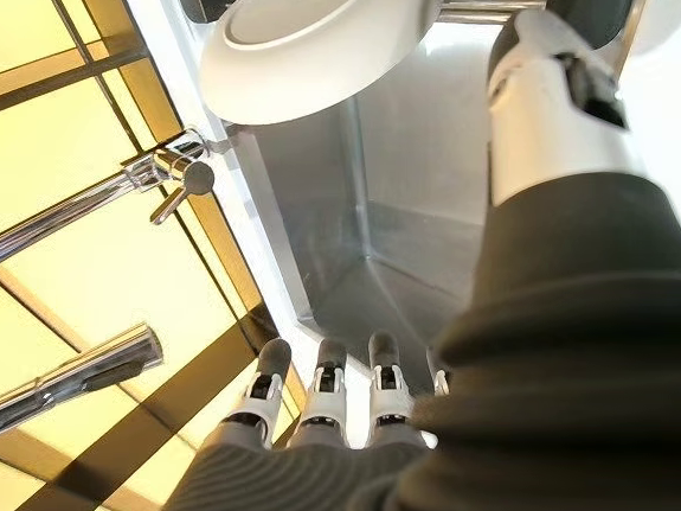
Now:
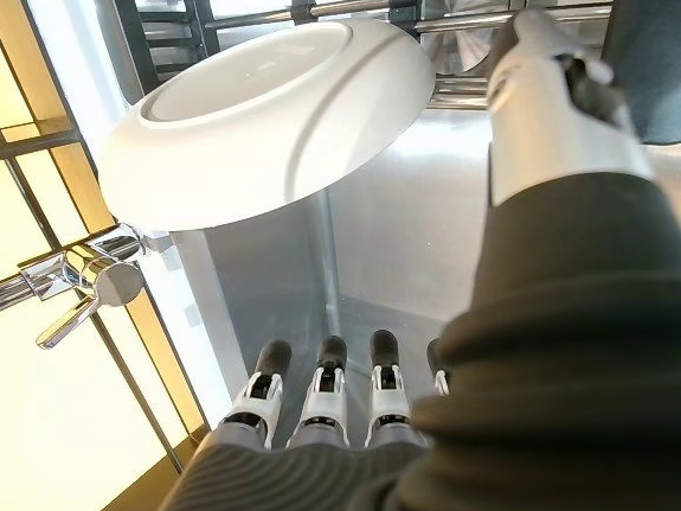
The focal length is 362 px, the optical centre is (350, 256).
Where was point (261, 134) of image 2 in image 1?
[317, 55]
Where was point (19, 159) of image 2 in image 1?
[104, 75]
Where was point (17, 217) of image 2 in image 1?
[106, 126]
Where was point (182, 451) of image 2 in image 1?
[246, 322]
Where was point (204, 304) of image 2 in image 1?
[258, 199]
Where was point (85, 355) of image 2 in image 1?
[168, 241]
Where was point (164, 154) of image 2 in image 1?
[250, 72]
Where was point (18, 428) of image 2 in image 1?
[128, 294]
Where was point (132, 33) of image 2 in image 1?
out of view
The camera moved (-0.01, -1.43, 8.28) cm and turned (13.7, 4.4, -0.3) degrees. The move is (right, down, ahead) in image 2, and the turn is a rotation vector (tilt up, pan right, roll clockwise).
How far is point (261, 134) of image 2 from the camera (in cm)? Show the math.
Same point in image 1: (317, 55)
Lens distortion: small
Without the rotation = (317, 55) rotated by (-13.7, -4.4, 0.3) degrees = (294, 155)
Shift in x = 294 - 261 = 33 px
Pixels from centre = 294 - 350 = -56 px
Depth = (focal length * move right - pixels from centre * move ahead) / shift = (362 * (-0.01) - (-56) * 8.28) / 33 = (-3.62 - (-463.68)) / 33 = 460.06 / 33 = 13.9 cm
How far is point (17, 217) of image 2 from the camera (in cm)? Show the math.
Same point in image 1: (106, 126)
Lens distortion: small
Without the rotation = (106, 126) rotated by (-13.7, -4.4, 0.3) degrees = (79, 212)
Shift in x = 79 - 17 = 62 px
Pixels from centre = 79 - 350 = -271 px
Depth = (focal length * move right - pixels from centre * move ahead) / shift = (362 * (-0.01) - (-271) * 8.28) / 62 = (-3.62 - (-2243.88)) / 62 = 2240.26 / 62 = 36.1 cm
